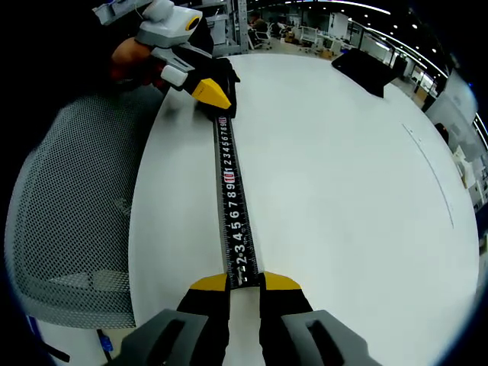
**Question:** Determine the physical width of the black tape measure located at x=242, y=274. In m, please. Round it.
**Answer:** 0.02 meters

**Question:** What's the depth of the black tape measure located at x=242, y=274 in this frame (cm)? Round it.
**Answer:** 11 centimeters

